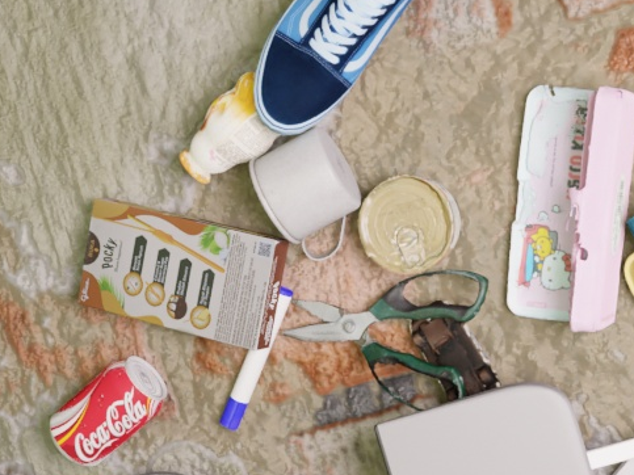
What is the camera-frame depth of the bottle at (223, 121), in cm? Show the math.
Opposite edges: (179, 159), (254, 93)
Physical span across the view ≈ 8.9 cm
Span in the image = √((254 - 179)² + (159 - 93)²) = 100 px
Focal length ≈ 1200 px
Depth = focal length × physical span / span in the image = 1200 × 8.9 / 100 = 106.8 cm
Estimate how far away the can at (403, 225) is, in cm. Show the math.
Opposite edges: (356, 223), (462, 223)
Physical span across the view ≈ 9.3 cm
Span in the image = 462 - 356 = 106 px
Depth = focal length × physical span / span in the image = 1200 × 9.3 / 106 = 105.3 cm
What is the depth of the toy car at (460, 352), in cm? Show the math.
Opposite edges: (430, 318), (477, 394)
Physical span across the view ≈ 7.9 cm
Span in the image = √((477 - 430)² + (394 - 318)²) = 89 px
Depth = focal length × physical span / span in the image = 1200 × 7.9 / 89 = 106.5 cm
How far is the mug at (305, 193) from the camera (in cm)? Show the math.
Opposite edges: (289, 139), (338, 222)
Physical span across the view ≈ 8.5 cm
Span in the image = √((338 - 289)² + (222 - 139)²) = 96 px
Depth = focal length × physical span / span in the image = 1200 × 8.5 / 96 = 106.2 cm
